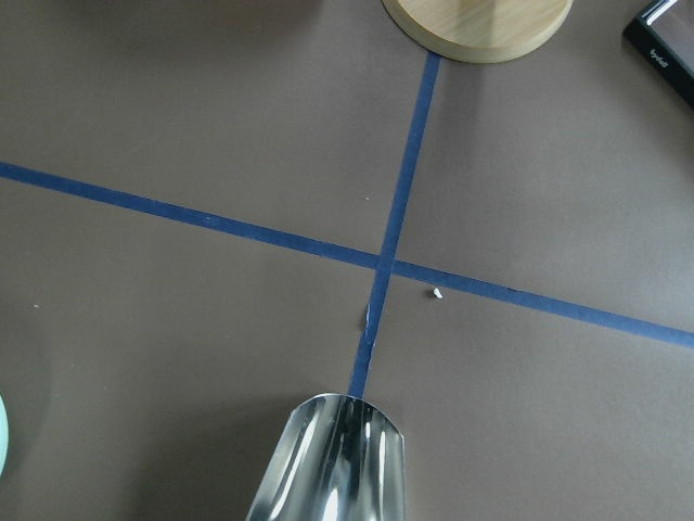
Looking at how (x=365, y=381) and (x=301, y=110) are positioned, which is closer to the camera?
(x=365, y=381)

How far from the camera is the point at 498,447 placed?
32.4cm

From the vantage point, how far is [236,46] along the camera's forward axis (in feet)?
1.164

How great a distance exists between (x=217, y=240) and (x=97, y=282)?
0.269ft

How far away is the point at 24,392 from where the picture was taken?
1.037ft

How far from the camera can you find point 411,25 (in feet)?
1.164

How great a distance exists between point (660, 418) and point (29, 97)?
0.479 meters

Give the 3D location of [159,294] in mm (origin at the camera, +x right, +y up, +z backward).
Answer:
(-123, -23, -329)

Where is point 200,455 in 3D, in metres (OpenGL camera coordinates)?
(-0.093, -0.124, -0.316)

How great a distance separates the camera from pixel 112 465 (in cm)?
31.3

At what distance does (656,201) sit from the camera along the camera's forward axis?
0.353 m

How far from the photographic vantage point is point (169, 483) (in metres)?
0.312

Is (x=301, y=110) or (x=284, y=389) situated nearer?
(x=284, y=389)

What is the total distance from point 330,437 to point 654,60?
350 millimetres

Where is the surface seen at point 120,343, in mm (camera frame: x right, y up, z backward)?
(-147, -55, -323)

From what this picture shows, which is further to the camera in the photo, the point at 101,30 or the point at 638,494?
the point at 101,30

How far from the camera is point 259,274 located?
333 millimetres

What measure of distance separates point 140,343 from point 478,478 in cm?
23.4

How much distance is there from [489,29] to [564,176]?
116 millimetres

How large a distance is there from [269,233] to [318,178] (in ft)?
0.166

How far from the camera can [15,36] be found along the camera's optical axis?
1.144ft
